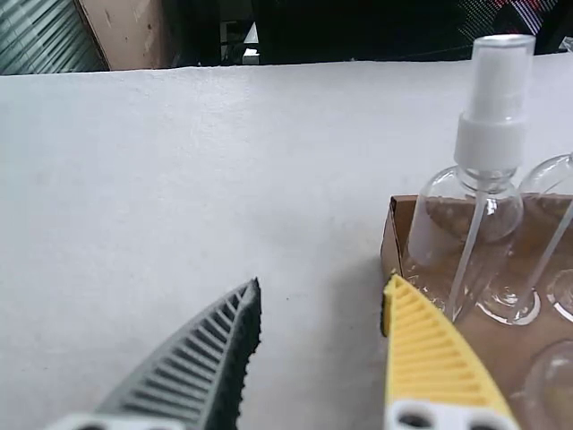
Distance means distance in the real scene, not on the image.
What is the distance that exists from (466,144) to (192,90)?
1.026ft

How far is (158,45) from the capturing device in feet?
4.086

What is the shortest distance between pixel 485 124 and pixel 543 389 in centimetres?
14.7

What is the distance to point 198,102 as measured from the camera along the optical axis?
0.389 meters

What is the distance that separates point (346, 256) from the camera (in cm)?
26.4

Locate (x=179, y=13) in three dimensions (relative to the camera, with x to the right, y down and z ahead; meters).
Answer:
(-0.369, -0.694, 1.391)

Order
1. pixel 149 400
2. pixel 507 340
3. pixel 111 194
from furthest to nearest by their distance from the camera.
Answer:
pixel 111 194 > pixel 507 340 > pixel 149 400

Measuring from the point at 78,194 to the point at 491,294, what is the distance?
295mm

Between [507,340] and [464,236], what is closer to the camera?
[464,236]

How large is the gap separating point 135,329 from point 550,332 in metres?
0.234

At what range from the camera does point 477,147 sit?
5.90 inches

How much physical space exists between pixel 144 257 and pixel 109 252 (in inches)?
0.99

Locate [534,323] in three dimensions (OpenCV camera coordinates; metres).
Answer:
(0.139, 0.061, 0.229)

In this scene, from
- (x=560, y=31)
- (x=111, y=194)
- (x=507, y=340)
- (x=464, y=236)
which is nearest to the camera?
(x=464, y=236)

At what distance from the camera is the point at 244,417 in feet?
0.656

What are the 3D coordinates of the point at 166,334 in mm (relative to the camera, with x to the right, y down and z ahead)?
(-68, 67, 230)

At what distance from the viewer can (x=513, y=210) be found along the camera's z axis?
16.9 centimetres

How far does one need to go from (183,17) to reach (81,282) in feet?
4.613

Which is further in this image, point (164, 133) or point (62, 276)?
point (164, 133)

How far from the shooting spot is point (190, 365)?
90mm

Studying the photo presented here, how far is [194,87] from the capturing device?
40.8 centimetres

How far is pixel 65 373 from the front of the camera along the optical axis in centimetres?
21.7

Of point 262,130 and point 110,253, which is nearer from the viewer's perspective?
point 110,253
